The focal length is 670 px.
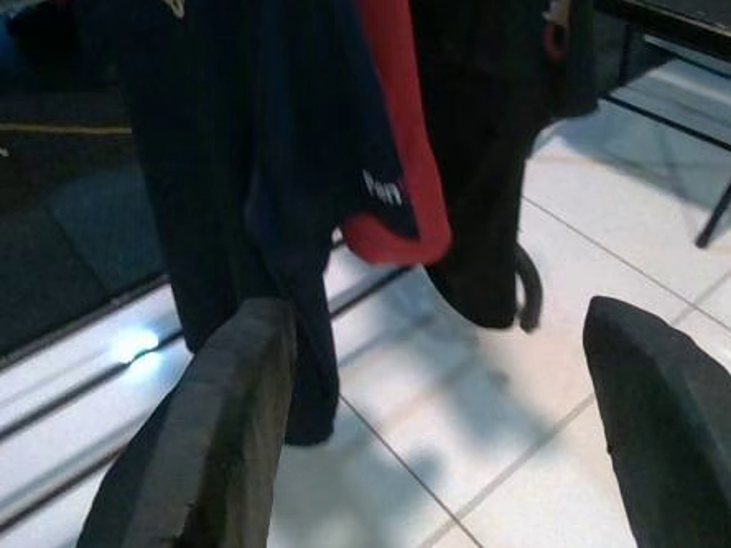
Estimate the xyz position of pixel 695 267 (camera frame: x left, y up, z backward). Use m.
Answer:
(-0.577, 0.012, -1.149)

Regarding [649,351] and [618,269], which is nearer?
[649,351]

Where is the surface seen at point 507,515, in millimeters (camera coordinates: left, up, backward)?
(-182, -307, -864)

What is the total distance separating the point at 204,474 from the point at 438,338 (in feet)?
3.260

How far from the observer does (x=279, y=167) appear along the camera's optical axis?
435mm

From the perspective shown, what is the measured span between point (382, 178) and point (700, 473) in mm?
365

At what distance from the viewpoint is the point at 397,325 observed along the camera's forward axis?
106.8 cm

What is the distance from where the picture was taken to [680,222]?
1226 millimetres

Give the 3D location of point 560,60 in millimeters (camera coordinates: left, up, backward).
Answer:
(-170, 186, -566)

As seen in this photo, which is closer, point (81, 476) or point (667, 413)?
point (667, 413)

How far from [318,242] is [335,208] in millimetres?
31

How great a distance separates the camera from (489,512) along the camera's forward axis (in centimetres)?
86.8

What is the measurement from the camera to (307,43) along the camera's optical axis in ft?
1.264

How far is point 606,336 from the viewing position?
96 millimetres

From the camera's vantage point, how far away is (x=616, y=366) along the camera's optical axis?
0.303 feet

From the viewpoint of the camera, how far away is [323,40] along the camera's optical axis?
1.254 feet

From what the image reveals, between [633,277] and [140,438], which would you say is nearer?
[140,438]

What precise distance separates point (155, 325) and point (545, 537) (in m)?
0.657

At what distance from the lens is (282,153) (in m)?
0.428

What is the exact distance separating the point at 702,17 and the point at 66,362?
111.7cm

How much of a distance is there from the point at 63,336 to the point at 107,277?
0.136m
